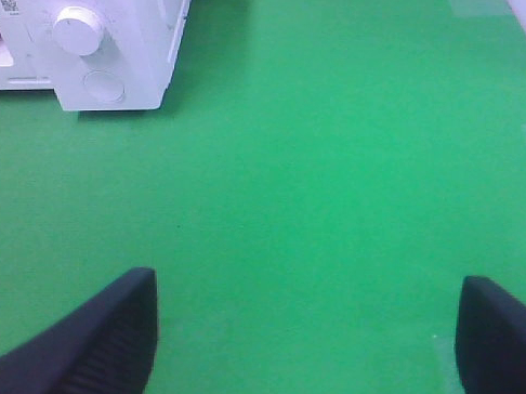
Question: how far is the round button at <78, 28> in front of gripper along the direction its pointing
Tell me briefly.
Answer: 0.352 m forward.

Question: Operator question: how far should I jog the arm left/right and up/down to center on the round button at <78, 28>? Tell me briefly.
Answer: Move 0.183 m left and 0.027 m up.

